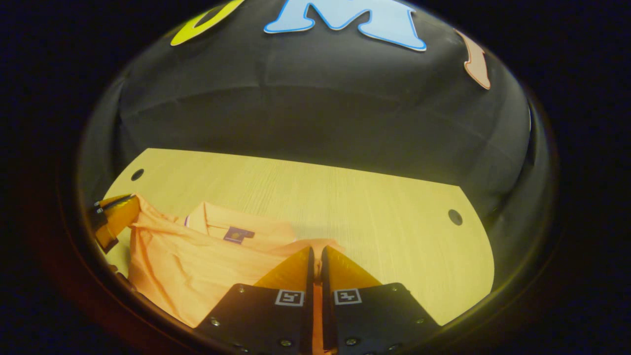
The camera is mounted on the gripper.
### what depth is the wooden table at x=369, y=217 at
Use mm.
Approx. 239mm

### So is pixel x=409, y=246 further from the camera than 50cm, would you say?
No

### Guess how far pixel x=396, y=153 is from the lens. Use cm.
Approx. 33.7cm

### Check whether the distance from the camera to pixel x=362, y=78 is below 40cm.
Yes

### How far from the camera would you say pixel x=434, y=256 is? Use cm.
Approx. 18.0cm

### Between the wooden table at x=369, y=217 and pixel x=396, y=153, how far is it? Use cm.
Approx. 20.0cm

